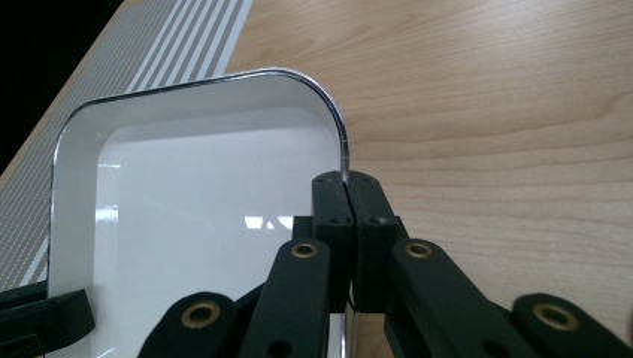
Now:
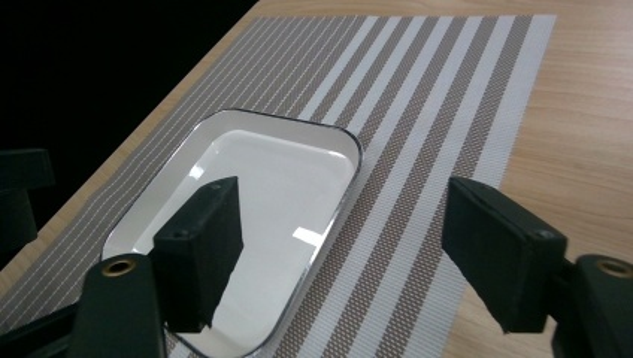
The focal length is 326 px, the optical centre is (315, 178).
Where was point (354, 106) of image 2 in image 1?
[180, 28]
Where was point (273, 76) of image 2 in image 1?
[136, 36]
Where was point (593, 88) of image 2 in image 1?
out of view
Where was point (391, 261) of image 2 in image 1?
[197, 75]
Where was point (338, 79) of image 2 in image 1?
[171, 21]
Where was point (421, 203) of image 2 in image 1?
[210, 49]
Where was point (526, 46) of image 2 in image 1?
out of view
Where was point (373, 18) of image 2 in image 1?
out of view
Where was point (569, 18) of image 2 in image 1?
out of view
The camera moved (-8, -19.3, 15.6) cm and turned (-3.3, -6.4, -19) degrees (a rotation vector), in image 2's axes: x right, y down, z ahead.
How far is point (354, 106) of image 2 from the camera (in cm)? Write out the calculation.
Same point in image 1: (180, 28)
Lens distortion: small
Without the rotation = (180, 28) rotated by (3.3, 6.4, 19) degrees = (275, -20)
Parallax in y = -20 - 106 = -126 px
Pixels from centre = -20 - 178 = -198 px
Depth = (focal length × move down - pixels from centre × move ahead) / parallax = (326 × (-19.3) - (-198) × 15.6) / (-126) = (-6291.8 - (-3088.8)) / (-126) = -3203 / (-126) = 25.4 cm
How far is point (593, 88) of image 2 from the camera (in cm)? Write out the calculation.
Same point in image 1: out of view, so can't triangulate
Depth by eye ≈ 18.9 cm
